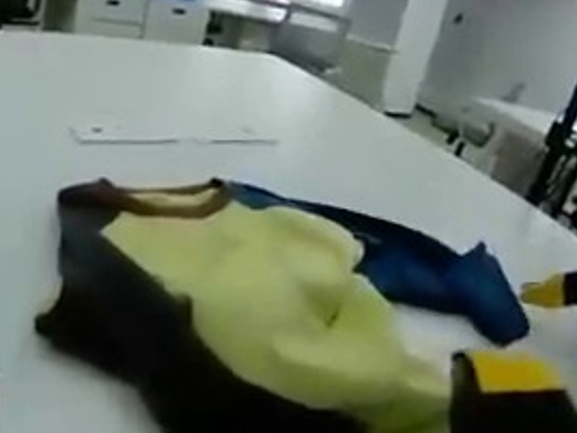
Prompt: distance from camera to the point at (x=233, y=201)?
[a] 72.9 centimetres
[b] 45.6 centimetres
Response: [b] 45.6 centimetres

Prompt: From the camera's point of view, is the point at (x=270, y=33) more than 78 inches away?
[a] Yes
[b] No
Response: [a] Yes

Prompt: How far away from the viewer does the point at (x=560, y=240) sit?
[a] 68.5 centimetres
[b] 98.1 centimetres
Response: [a] 68.5 centimetres

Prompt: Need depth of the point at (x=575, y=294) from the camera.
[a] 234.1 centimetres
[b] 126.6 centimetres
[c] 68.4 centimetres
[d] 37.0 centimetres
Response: [d] 37.0 centimetres

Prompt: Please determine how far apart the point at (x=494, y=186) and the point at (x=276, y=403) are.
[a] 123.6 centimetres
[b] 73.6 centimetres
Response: [b] 73.6 centimetres

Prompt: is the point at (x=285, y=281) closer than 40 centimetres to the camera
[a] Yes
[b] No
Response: [a] Yes

